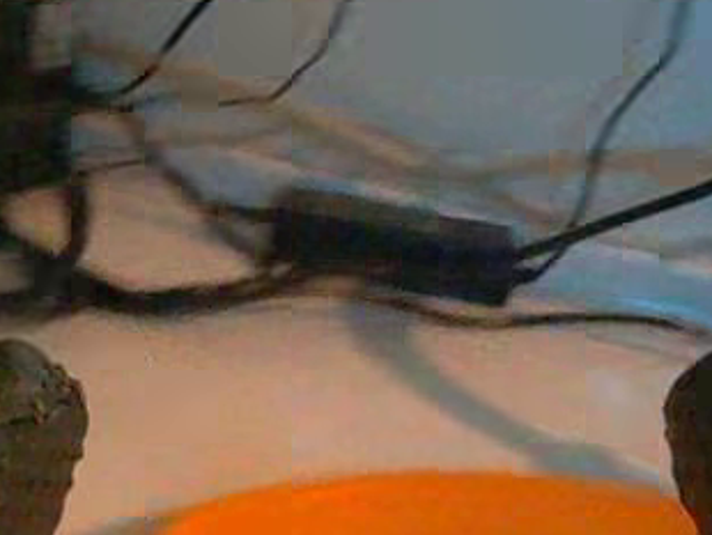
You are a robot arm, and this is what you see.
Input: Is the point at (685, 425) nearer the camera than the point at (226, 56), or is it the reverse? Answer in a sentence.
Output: That's the point at (685, 425).
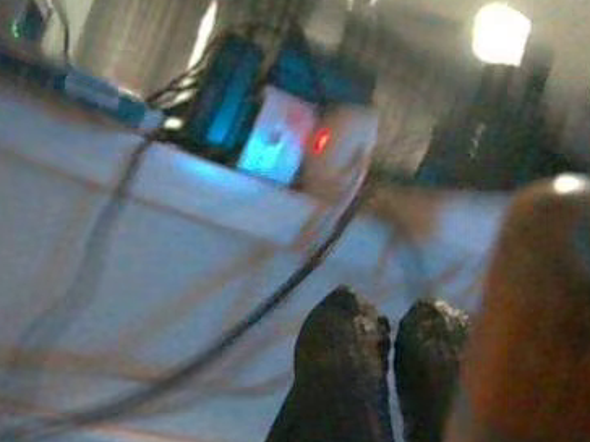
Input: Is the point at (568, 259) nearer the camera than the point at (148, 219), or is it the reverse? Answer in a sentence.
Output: That's the point at (568, 259).
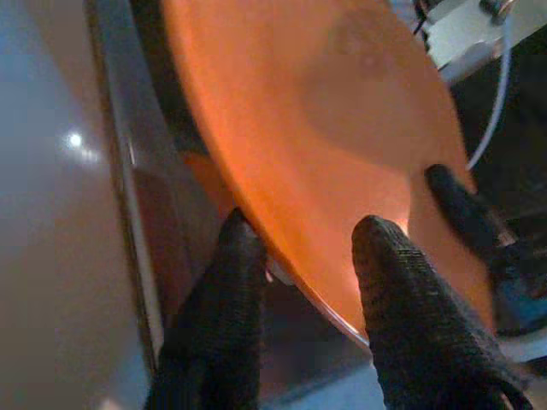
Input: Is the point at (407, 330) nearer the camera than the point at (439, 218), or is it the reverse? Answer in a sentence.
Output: That's the point at (407, 330).
